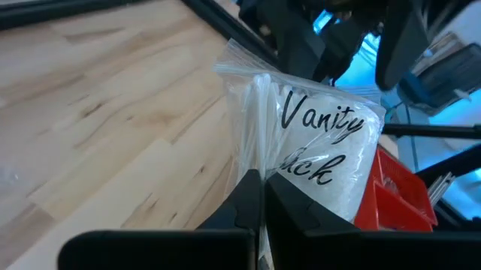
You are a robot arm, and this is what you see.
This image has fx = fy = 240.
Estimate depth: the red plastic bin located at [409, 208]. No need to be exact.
roughly 46 cm
